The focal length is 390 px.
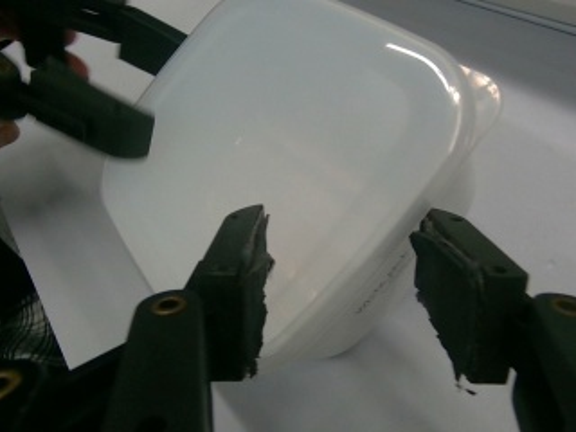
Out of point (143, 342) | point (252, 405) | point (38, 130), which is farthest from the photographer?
point (38, 130)

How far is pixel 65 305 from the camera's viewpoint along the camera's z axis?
21.7cm

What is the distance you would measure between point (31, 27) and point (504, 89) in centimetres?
23.0

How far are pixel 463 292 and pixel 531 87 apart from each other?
0.170 metres

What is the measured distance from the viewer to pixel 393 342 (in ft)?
0.516

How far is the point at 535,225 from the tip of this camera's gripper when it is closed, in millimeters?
102

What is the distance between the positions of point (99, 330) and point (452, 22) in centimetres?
26.2

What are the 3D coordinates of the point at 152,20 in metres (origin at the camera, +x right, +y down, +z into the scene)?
(-0.062, -0.089, 0.182)

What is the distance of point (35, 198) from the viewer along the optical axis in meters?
0.268

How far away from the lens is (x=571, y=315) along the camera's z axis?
0.062 meters

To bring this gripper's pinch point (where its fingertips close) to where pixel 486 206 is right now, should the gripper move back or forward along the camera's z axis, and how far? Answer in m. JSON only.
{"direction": "forward", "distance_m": 0.059}

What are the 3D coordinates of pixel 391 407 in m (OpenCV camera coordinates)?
(0.040, 0.073, 0.147)

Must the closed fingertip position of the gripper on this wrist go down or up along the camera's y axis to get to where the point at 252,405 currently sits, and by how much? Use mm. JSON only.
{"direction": "down", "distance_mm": 72}

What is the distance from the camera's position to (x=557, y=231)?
156mm

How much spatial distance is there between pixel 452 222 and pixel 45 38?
0.198 m

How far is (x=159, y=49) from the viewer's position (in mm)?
186

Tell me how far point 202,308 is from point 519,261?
140mm

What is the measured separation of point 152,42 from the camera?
0.602ft

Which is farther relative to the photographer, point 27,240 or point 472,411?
point 27,240

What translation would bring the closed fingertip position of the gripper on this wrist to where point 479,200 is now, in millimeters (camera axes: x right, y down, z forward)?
(72, -13, 61)

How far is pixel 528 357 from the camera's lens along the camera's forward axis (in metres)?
0.064

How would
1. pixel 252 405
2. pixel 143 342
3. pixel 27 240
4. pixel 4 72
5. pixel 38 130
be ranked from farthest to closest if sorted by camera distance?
pixel 38 130 > pixel 27 240 > pixel 252 405 > pixel 4 72 > pixel 143 342

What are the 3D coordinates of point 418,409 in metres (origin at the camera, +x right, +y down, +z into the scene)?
(0.049, 0.073, 0.143)

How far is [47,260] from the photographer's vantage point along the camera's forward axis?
0.781ft

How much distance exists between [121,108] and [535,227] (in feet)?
0.554

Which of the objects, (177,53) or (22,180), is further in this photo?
(22,180)

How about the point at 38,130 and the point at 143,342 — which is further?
the point at 38,130
